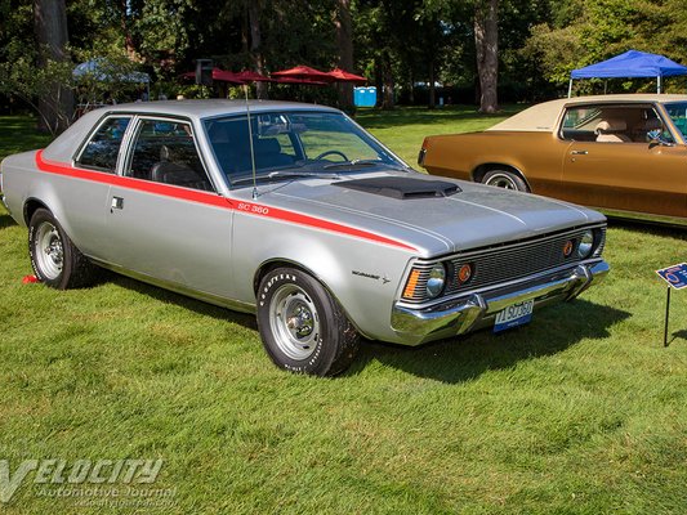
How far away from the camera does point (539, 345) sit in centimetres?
524

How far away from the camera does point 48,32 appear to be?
20179 mm

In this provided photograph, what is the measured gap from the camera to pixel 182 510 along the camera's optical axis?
130 inches

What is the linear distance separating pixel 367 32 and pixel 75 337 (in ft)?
147

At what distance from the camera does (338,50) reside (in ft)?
112

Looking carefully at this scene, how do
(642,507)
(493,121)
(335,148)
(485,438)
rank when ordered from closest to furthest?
(642,507), (485,438), (335,148), (493,121)

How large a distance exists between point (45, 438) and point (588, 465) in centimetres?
260

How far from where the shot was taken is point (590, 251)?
517 centimetres

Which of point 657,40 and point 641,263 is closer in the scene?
point 641,263

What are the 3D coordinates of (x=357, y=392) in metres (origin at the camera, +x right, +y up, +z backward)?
(0.08, -0.75, -4.46)

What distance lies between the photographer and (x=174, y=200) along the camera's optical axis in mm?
5205

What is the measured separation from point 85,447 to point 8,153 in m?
15.6

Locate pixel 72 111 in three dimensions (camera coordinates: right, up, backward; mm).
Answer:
(-6800, 3676, -20138)

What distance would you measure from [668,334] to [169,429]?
344 cm

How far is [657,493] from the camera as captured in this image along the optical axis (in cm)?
337

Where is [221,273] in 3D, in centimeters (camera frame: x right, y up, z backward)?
(-76, -10, -497)

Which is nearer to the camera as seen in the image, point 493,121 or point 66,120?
point 66,120

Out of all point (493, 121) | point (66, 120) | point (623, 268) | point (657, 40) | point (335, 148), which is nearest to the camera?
point (335, 148)

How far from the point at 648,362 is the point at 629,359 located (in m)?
0.12

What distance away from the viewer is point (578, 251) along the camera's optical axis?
16.6 feet

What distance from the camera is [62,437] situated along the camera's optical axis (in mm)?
3938

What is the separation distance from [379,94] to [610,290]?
55.6 meters

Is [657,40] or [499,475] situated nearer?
[499,475]
